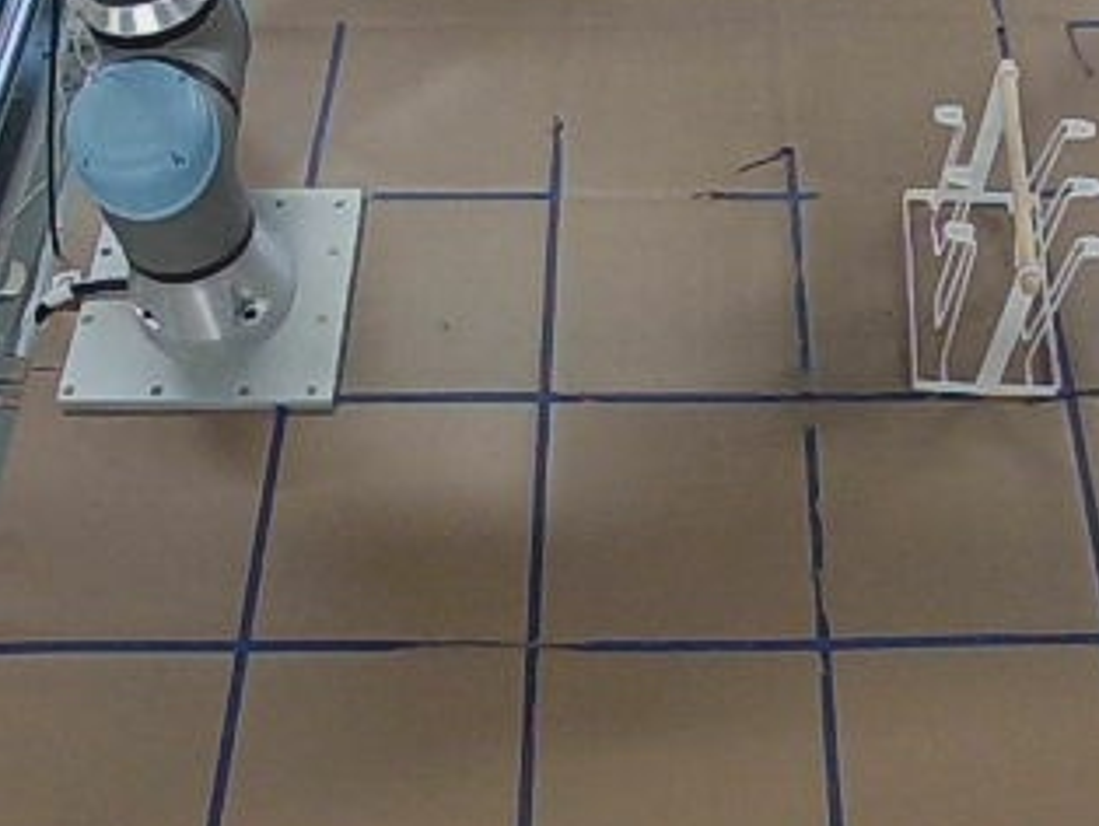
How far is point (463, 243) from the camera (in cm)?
127.0
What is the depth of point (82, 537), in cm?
111.5
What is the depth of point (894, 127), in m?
1.342
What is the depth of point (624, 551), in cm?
110.3
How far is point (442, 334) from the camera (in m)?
1.220
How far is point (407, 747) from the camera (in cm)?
102.1
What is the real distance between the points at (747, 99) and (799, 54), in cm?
8.8
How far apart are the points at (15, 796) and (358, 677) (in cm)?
27.3
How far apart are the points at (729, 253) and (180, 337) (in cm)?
52.1
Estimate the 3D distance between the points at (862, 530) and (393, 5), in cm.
80.9
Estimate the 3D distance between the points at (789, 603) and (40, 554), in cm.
64.1
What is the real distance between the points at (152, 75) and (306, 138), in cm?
29.5
